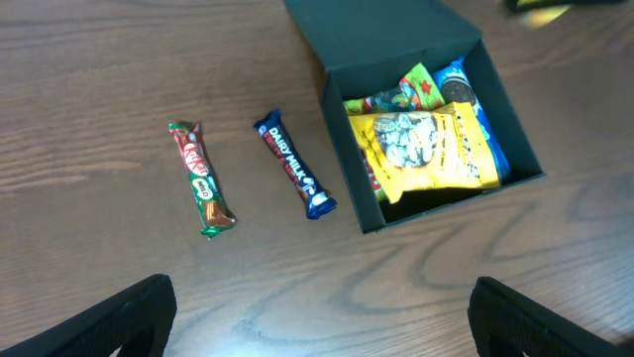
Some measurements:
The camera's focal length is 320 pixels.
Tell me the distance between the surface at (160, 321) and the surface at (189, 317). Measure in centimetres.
Approx. 30.6 cm.
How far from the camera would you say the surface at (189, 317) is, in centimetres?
Approx. 35.5 cm.
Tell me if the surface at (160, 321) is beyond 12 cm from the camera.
No.
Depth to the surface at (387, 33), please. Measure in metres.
Approx. 0.397 m.
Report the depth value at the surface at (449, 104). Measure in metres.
Approx. 0.388 m.
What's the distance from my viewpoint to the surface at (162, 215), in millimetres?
Approx. 377 mm.
